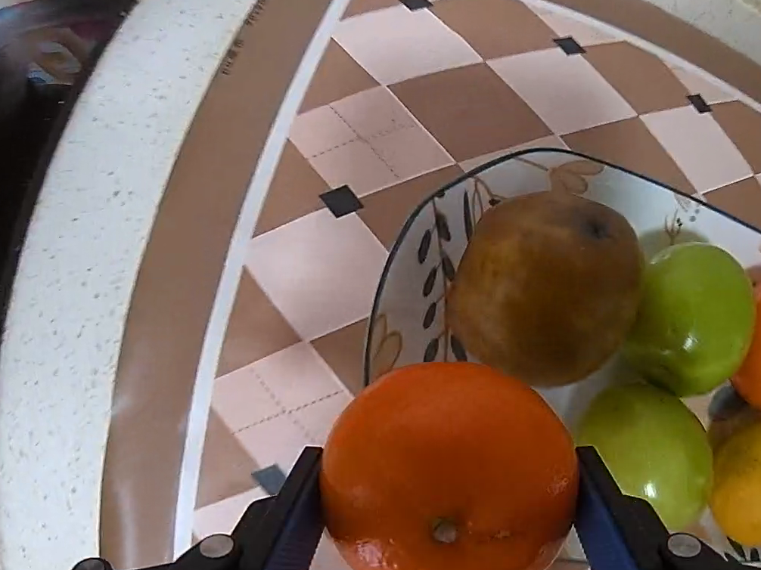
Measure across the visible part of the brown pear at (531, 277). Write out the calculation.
True size: about 5.4 cm
Edge pixels: (467, 248), (631, 324)
Size in the image = sqrt((631 - 467)^2 + (324 - 248)^2) = 181 px
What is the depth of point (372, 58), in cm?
19.1
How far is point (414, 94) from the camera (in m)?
0.192
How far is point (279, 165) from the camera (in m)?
0.183
